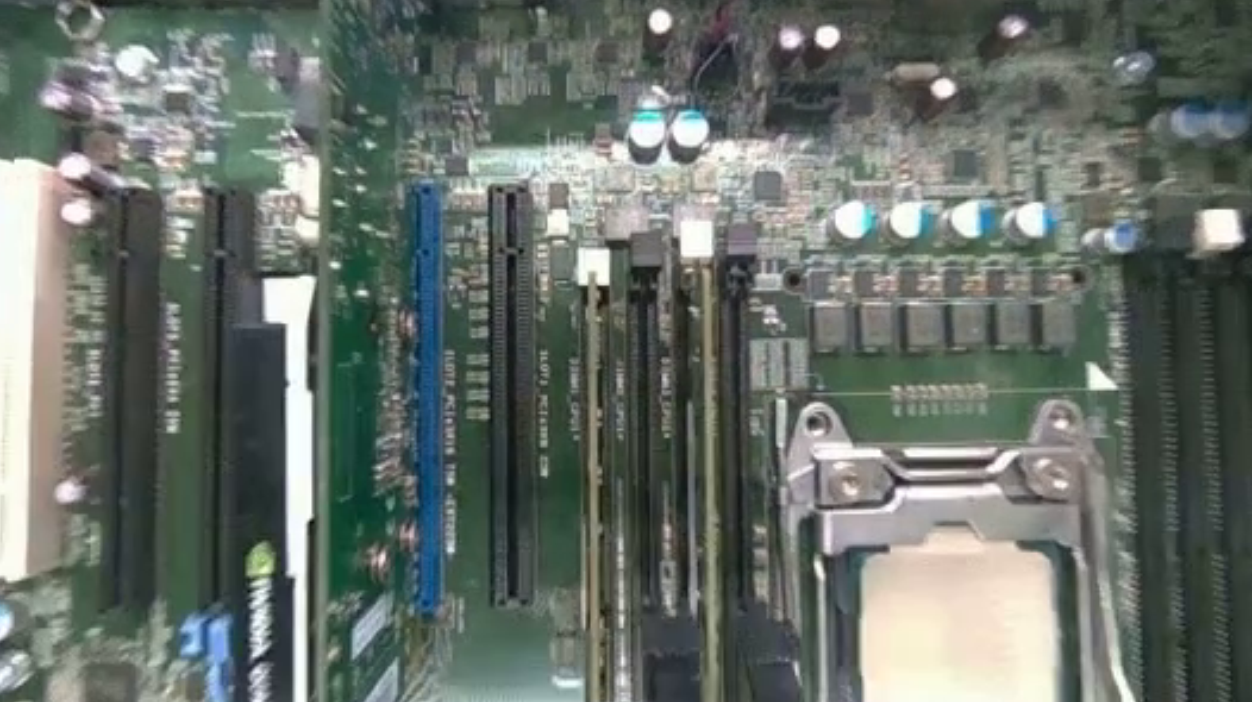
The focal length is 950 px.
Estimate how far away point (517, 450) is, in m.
0.21
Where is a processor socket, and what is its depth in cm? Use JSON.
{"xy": [948, 598], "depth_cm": 20.4}
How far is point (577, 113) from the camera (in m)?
0.21
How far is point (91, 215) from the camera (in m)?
0.20
